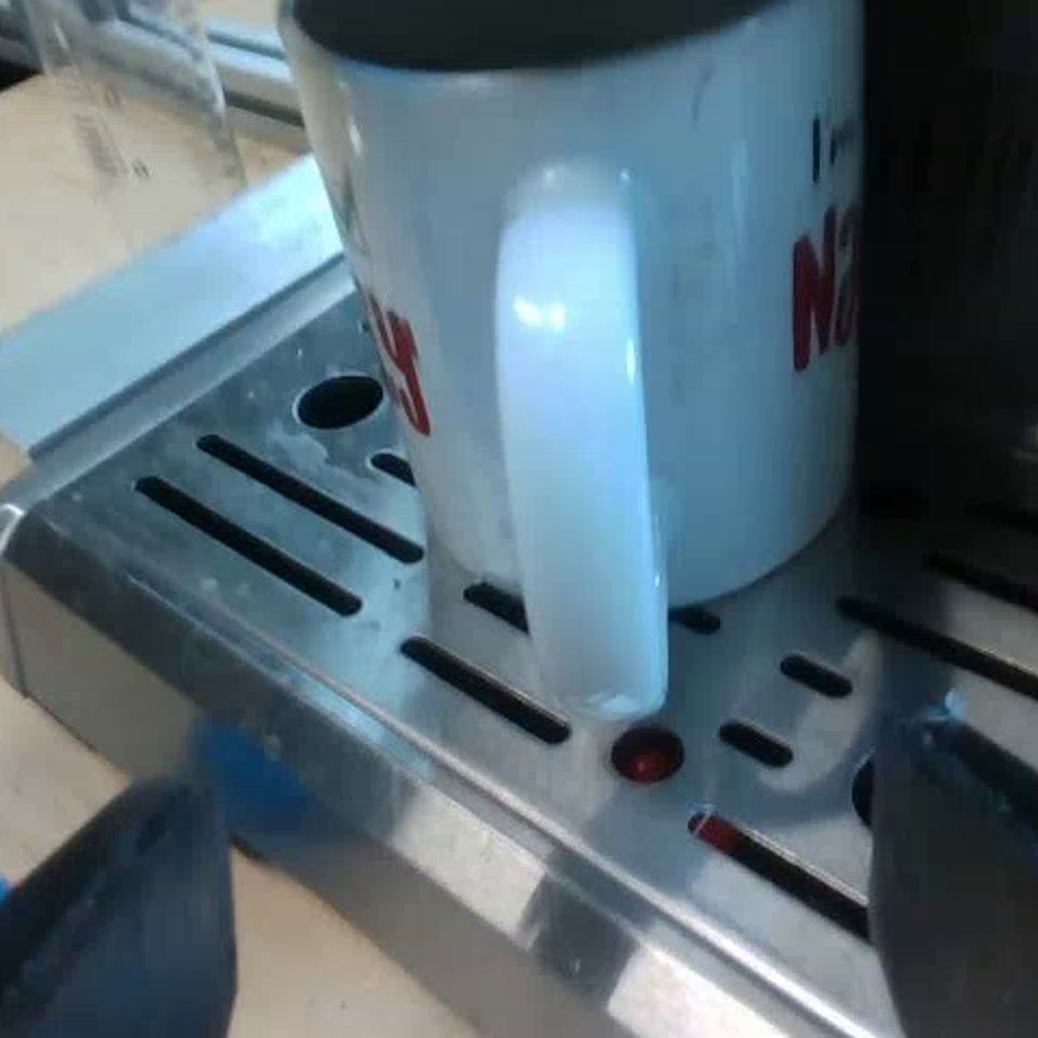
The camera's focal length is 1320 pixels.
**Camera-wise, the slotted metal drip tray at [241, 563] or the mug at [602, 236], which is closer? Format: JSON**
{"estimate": "mug"}

